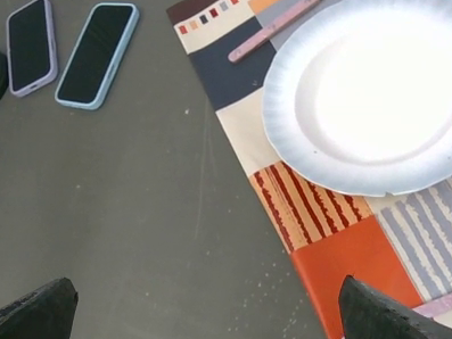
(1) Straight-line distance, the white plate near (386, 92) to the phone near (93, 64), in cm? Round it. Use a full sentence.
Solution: The direct distance between the white plate near (386, 92) and the phone near (93, 64) works out to 37 cm.
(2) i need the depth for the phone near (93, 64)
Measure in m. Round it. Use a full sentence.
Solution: The distance from the camera to the phone near (93, 64) is 0.57 m.
